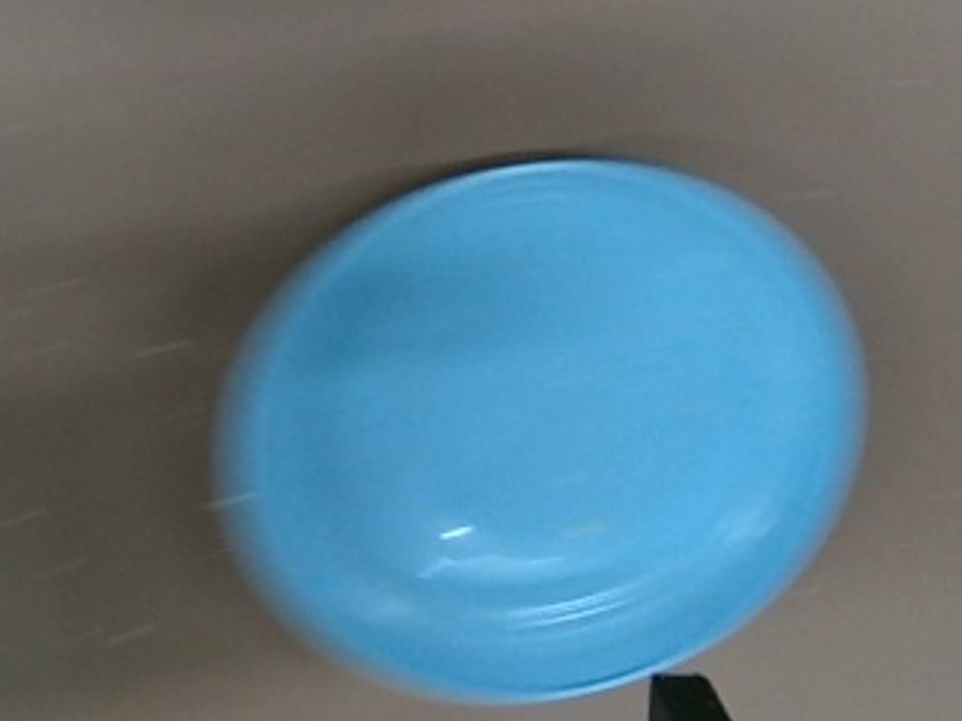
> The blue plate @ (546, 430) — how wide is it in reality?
21.3 cm
